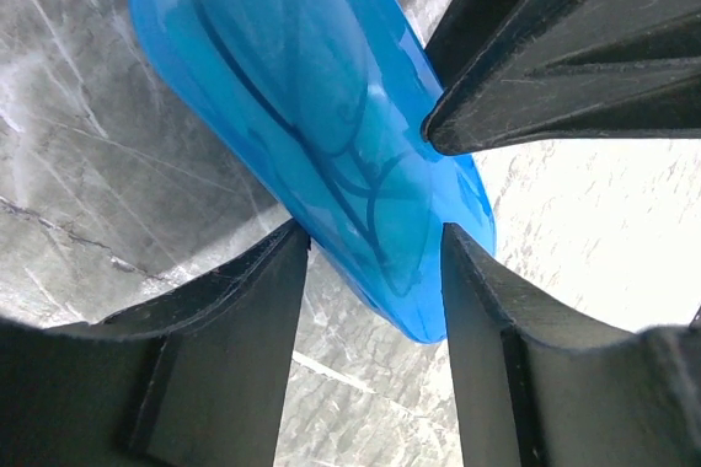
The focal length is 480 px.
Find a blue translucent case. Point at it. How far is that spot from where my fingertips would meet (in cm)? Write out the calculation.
Where the fingertips would meet: pixel (372, 232), depth: about 14.9 cm
Blue translucent case: pixel (268, 19), depth: about 10.1 cm
Forward = object depth - fingertip depth = 10.1 - 14.9 = -4.8 cm
Right of the fingertips: about -2.0 cm
Down from the fingertips: about -5.1 cm
Distance = sqrt(forward^2 + right^2 + down^2) = sqrt((-4.8)^2 + (-2.0)^2 + (-5.1)^2) = 7.3 cm
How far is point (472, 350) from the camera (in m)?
0.089
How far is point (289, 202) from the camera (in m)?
0.120
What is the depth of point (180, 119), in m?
0.137
